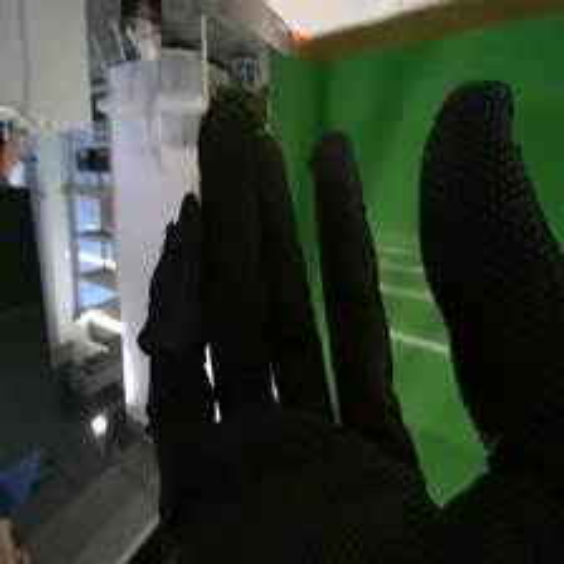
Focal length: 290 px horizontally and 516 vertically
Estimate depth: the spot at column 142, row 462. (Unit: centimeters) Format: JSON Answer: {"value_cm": 297}
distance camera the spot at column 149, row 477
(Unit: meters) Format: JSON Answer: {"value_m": 2.86}
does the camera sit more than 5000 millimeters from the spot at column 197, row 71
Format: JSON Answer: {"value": false}
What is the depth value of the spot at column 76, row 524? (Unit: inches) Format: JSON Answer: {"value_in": 103}
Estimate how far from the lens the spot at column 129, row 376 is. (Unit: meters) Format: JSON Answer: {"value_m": 2.93}
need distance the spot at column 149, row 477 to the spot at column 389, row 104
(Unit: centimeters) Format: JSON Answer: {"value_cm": 291}
